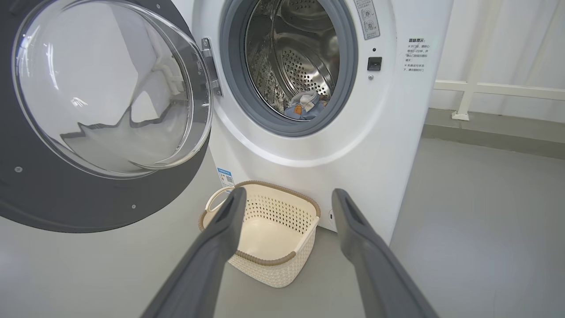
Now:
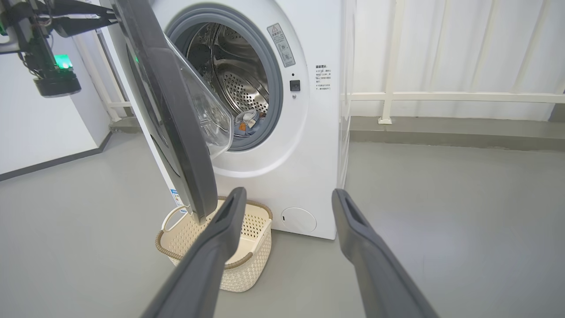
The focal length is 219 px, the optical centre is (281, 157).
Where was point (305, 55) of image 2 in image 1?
[396, 24]
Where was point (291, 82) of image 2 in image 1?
[370, 59]
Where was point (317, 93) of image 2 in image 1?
[404, 75]
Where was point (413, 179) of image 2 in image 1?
[491, 191]
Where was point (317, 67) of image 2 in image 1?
[410, 41]
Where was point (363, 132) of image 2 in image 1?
[432, 126]
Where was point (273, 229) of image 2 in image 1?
[319, 228]
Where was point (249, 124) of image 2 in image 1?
[306, 107]
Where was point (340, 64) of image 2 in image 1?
[445, 37]
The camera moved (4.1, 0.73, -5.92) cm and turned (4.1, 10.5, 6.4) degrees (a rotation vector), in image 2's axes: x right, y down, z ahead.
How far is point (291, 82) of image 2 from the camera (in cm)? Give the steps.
Same point in image 1: (370, 59)
Lens distortion: small
Without the rotation = (370, 59) rotated by (-4.1, -10.5, -6.4) degrees = (315, 75)
Shift in x = 315 - 291 = 24 px
Pixels from centre = 315 - 281 = 34 px
Depth = (focal length * move right - pixels from centre * move ahead) / shift = (219 * 4.1 - 34 * (-5.92)) / 24 = (897.9 - (-201.28)) / 24 = 1099.18 / 24 = 45.8 cm
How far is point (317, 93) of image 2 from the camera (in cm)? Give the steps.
Same point in image 1: (404, 75)
Lens distortion: small
Without the rotation = (404, 75) rotated by (-4.1, -10.5, -6.4) degrees = (346, 88)
Shift in x = 346 - 317 = 29 px
Pixels from centre = 346 - 281 = 65 px
Depth = (focal length * move right - pixels from centre * move ahead) / shift = (219 * 4.1 - 65 * (-5.92)) / 29 = (897.9 - (-384.8)) / 29 = 1282.7 / 29 = 44.2 cm
